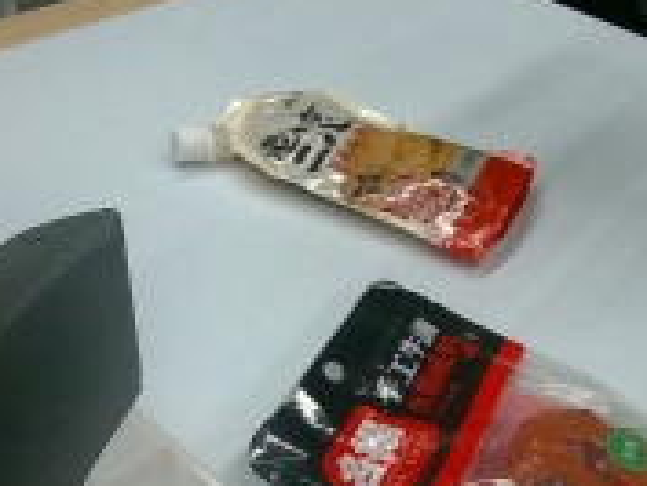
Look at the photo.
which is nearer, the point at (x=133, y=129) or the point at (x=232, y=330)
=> The point at (x=232, y=330).
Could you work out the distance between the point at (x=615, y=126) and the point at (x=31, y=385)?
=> 45.3 centimeters.
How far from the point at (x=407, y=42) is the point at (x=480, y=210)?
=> 21.5 centimeters.
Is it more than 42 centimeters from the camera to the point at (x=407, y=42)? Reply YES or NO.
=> YES.
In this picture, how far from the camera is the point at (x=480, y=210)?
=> 36.5 centimeters.
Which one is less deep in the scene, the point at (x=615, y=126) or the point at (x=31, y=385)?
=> The point at (x=31, y=385).
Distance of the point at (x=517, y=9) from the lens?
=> 60.6 centimeters.
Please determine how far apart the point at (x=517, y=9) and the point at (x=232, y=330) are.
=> 40.3 centimeters.
